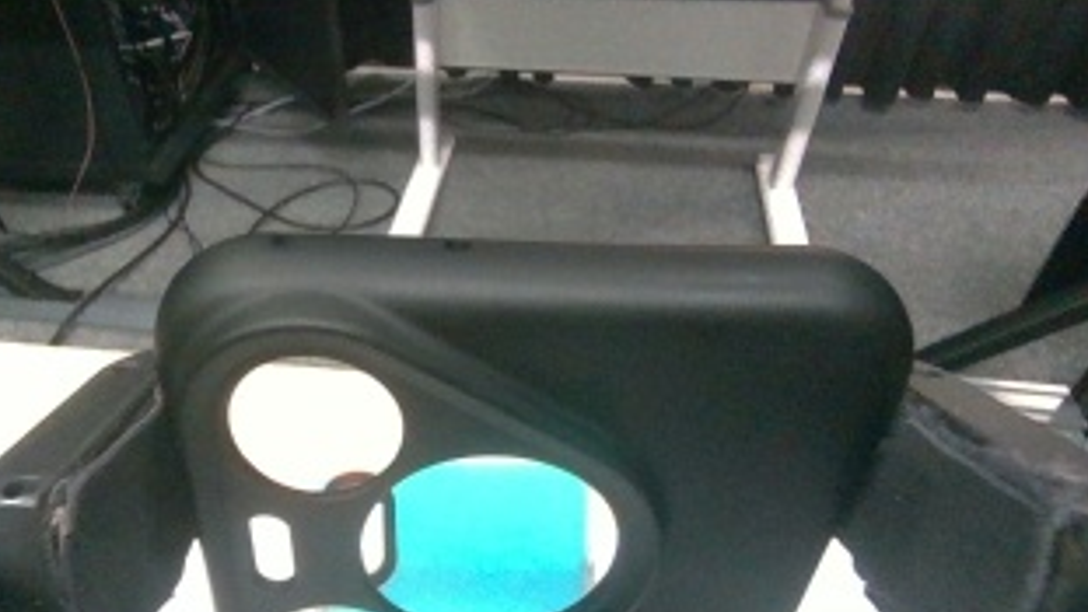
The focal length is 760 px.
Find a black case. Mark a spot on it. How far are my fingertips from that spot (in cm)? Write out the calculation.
Where the fingertips would meet: at (492, 389), depth ≈ 11.2 cm
Black case: at (687, 372), depth ≈ 7.5 cm
Forward = object depth - fingertip depth = 7.5 - 11.2 = -3.7 cm
Right of the fingertips ≈ 1.6 cm
Down from the fingertips ≈ -0.4 cm
Total distance = √(forward² + right² + down²) = √((-3.7)² + 1.6² + (-0.4)²) = 4.1 cm
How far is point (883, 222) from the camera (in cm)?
157.0
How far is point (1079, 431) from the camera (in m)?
1.197
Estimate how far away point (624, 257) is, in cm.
7.5
